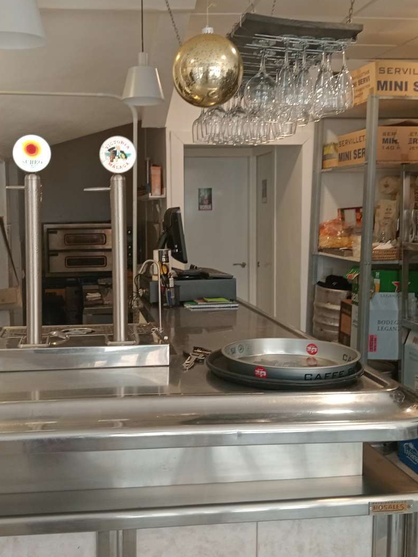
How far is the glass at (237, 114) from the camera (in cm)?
267.4
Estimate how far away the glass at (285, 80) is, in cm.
187.6
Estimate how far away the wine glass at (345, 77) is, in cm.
204.6
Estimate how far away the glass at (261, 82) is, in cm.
198.6
